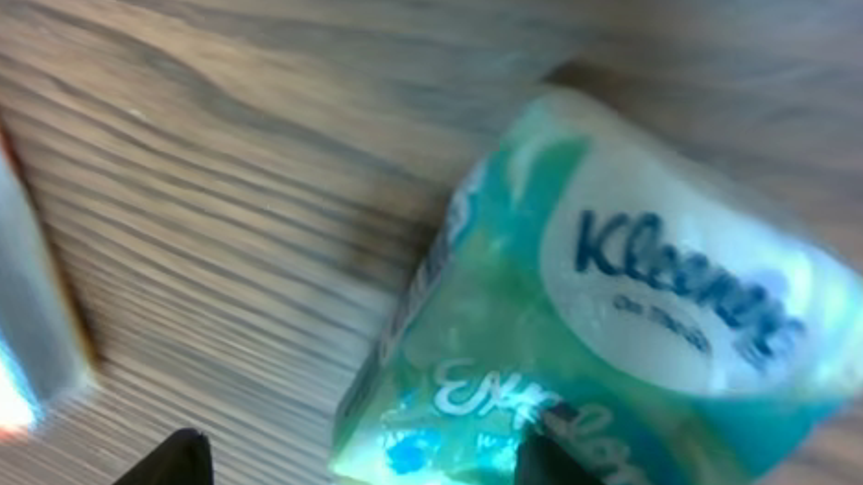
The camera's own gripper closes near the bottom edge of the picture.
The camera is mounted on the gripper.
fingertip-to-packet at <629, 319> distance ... 4 cm
